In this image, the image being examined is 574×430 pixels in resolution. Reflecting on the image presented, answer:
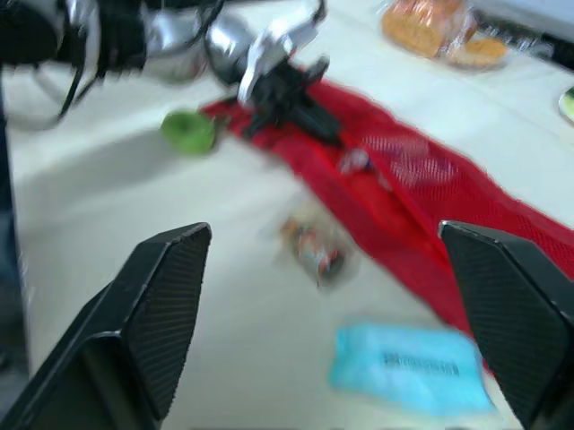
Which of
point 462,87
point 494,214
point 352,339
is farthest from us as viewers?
point 462,87

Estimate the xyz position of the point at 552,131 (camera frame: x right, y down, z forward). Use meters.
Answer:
(0.354, -0.111, 0.464)

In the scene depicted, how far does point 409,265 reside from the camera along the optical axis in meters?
0.287

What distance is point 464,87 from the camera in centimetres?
53.4

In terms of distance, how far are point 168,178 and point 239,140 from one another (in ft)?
0.314

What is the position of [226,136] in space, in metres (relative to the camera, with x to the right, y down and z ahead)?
(-0.072, -0.090, 0.407)

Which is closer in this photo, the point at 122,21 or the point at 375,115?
the point at 122,21

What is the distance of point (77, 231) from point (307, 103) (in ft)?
0.839

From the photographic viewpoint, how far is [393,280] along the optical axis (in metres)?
0.284

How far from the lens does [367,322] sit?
25.7 cm

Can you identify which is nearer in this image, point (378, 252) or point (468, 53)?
point (378, 252)

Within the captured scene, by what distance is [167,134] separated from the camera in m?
0.387

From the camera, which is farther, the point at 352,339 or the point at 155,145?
the point at 155,145

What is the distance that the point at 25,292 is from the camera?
10.17 inches

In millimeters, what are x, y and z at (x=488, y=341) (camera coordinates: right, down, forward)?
(46, 29, 79)

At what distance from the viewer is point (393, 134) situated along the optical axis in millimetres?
386

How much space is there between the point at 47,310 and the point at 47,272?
3.5 centimetres

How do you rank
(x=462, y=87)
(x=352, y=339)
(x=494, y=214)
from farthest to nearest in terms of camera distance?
1. (x=462, y=87)
2. (x=494, y=214)
3. (x=352, y=339)

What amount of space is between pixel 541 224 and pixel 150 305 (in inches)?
14.95

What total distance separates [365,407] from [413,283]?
103 millimetres

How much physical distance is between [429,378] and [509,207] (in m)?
0.214

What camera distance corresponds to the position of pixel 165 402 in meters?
0.070

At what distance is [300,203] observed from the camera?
340mm
